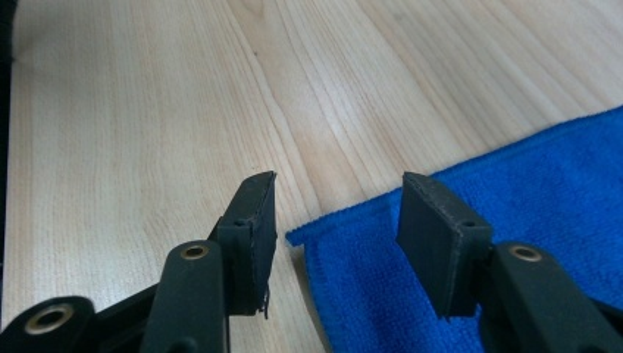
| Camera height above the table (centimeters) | 12.1 |
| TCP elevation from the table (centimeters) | 1.6 |
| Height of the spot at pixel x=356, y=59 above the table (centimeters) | 0.0 |
